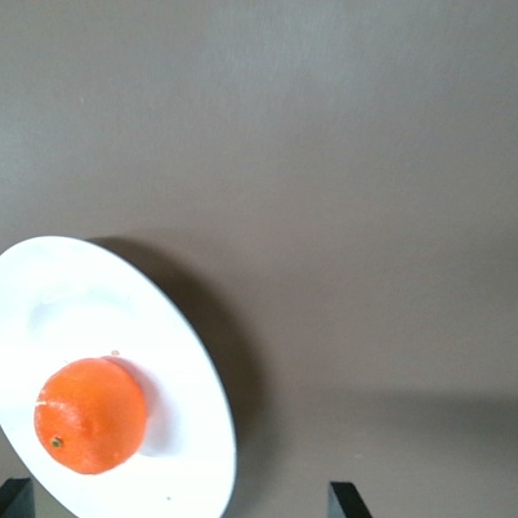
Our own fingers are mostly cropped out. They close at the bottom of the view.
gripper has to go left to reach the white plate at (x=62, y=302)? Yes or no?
yes
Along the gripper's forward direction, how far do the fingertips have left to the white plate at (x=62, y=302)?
16.7cm
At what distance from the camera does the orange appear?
28.1cm
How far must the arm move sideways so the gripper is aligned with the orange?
left 6.0cm
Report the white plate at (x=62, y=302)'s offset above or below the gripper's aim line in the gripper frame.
up 4.7cm
